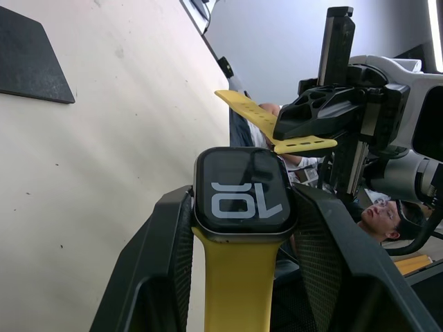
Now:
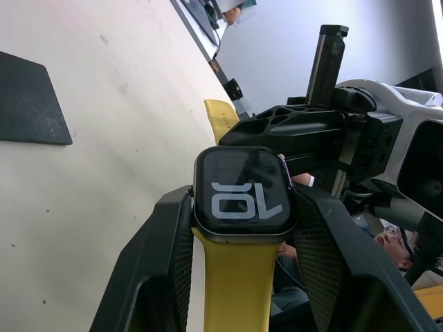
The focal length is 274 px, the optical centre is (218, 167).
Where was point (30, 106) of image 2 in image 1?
[31, 62]
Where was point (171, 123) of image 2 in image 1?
[167, 91]
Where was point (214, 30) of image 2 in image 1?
[204, 4]
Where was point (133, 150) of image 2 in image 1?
[132, 114]
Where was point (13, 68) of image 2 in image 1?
[10, 22]
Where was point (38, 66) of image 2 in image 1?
[35, 22]
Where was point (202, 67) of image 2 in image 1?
[195, 39]
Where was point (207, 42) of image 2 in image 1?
[197, 15]
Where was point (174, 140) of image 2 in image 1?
[171, 107]
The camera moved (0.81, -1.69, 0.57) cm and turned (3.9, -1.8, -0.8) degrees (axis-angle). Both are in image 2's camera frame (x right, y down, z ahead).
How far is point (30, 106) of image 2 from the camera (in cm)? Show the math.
Same point in image 1: (31, 62)
Lens distortion: small
Corrected for the turn = (31, 62) rotated by (-3.9, 1.8, 0.8) degrees = (49, 82)
Disparity in y = 82 - 106 = -24 px
Pixels from centre = 82 - 167 = -85 px
Depth = (focal length × move down - pixels from centre × move ahead) / disparity = (274 × (-1.69) - (-85) × 0.57) / (-24) = (-463.06 - (-48.45)) / (-24) = -414.61 / (-24) = 17.3 cm
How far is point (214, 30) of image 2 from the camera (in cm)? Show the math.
Same point in image 1: (204, 4)
Lens distortion: small
Corrected for the turn = (204, 4) rotated by (-3.9, 1.8, 0.8) degrees = (215, 28)
Disparity in y = 28 - 30 = -2 px, too small to triangulate
Depth by eye ≈ 104.7 cm
